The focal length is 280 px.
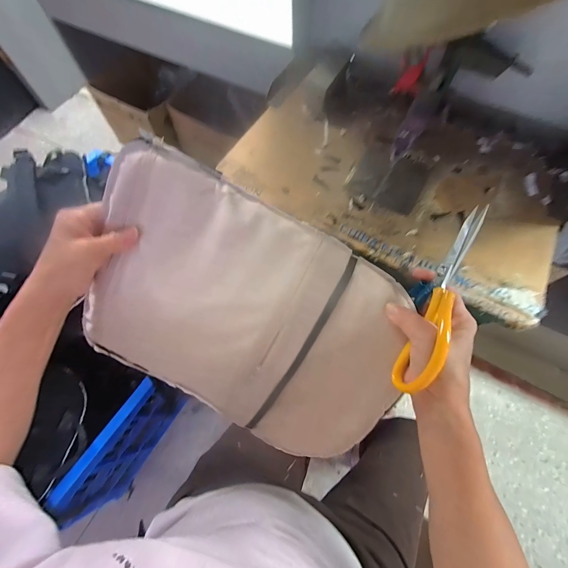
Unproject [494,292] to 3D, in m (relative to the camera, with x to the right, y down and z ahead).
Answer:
(0.270, 0.011, 0.357)

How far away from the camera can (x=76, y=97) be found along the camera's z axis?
182.5 cm

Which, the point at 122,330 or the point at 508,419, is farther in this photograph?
the point at 508,419

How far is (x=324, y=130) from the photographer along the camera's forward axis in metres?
0.470

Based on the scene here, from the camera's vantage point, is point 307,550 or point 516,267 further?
point 516,267

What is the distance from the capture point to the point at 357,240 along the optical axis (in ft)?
1.257

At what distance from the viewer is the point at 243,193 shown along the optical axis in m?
0.292

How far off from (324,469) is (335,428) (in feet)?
2.391

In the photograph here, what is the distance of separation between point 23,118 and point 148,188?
254.0 cm

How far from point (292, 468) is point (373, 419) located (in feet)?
0.781

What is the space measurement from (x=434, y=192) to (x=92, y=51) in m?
1.188

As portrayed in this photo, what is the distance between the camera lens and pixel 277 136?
46.5 centimetres

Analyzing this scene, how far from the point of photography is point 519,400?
40.82 inches

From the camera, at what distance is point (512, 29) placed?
41.5 cm

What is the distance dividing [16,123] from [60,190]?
6.769 feet

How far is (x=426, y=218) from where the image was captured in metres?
0.403

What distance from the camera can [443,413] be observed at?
9.66 inches

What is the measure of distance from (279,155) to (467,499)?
473 millimetres

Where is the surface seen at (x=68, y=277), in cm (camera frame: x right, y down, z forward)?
(-21.7, -0.7, 28.1)

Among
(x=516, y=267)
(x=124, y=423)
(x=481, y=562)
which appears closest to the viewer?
(x=481, y=562)

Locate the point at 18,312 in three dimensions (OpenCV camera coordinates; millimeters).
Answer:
(-253, 27, 266)

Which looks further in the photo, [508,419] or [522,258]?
[508,419]

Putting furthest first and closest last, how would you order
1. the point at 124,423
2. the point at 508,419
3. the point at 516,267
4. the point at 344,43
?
the point at 508,419, the point at 124,423, the point at 344,43, the point at 516,267
